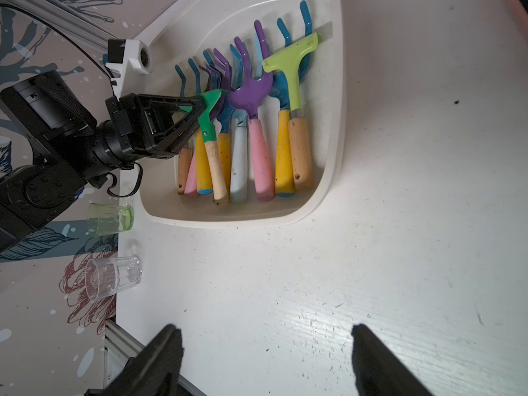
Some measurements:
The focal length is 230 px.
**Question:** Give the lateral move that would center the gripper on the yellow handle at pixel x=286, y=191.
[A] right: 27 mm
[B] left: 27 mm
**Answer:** A

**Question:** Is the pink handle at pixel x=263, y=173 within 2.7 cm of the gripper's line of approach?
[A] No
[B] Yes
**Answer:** B

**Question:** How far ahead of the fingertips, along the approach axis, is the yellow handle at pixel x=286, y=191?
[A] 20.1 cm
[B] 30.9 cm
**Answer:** A

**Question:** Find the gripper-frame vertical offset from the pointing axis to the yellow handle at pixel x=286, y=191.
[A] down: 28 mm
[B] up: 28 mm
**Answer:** A

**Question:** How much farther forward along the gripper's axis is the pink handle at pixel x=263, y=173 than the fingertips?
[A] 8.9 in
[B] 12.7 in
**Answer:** A

